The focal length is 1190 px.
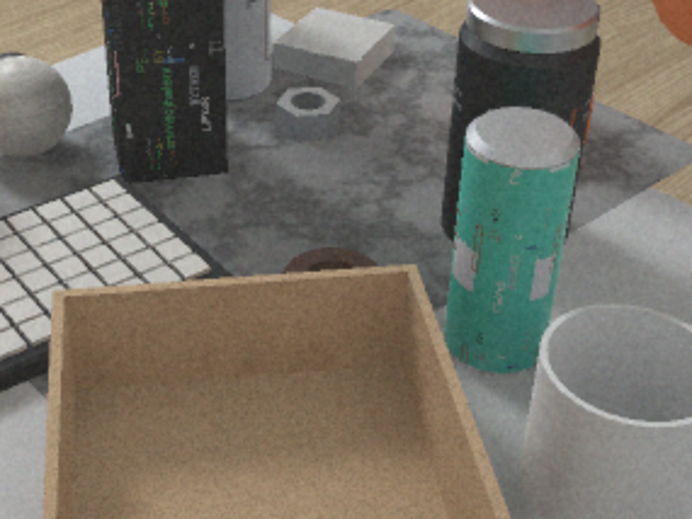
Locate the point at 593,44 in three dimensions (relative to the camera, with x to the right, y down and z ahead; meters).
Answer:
(0.131, -0.114, 0.640)

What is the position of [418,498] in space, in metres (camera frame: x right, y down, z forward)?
(0.033, 0.109, 0.556)

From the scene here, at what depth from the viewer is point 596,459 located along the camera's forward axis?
20.27 inches

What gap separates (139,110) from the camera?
729 millimetres

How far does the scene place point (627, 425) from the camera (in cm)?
49.9

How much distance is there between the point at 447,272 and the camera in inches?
27.48

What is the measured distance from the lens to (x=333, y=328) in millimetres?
605

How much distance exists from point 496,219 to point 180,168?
0.870ft

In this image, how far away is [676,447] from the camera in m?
0.506

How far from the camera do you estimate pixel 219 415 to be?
23.27 inches

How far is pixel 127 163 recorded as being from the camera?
75.0cm
